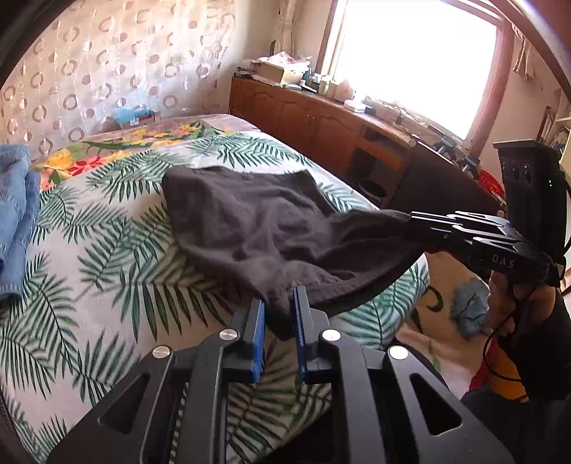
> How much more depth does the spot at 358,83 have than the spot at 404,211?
46.4 cm
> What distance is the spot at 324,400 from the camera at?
13.3 cm
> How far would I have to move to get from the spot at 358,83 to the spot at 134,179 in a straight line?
162.9 cm
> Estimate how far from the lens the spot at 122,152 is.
80.4 cm
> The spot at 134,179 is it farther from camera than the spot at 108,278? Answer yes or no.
yes
